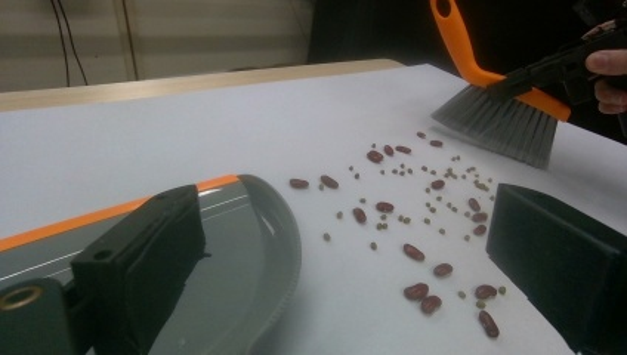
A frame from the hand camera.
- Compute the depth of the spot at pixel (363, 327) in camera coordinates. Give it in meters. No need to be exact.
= 0.18
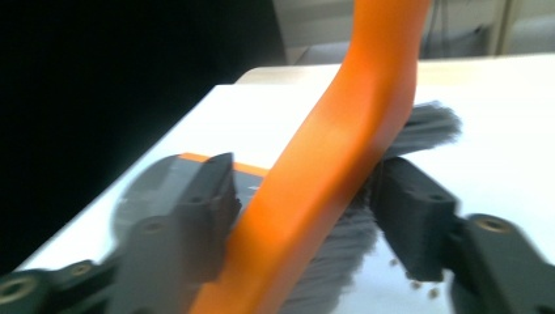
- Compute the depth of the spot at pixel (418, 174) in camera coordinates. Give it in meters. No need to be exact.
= 0.08
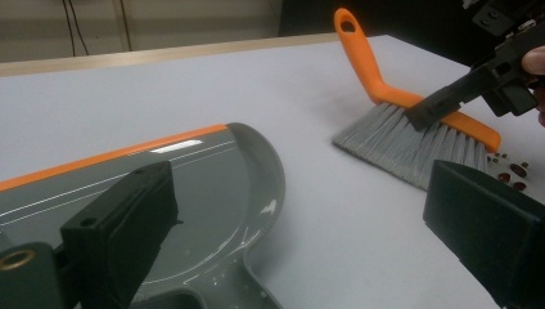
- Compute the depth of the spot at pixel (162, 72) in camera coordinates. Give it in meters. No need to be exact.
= 0.35
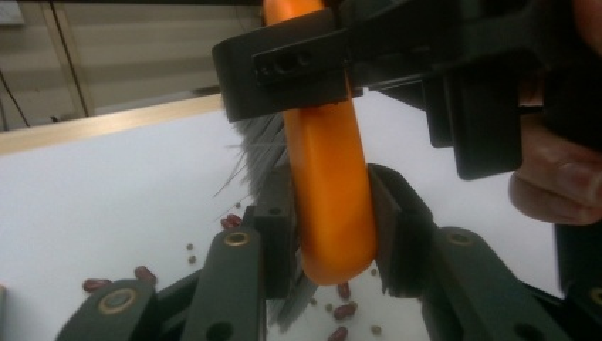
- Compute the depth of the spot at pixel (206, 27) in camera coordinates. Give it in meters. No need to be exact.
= 1.42
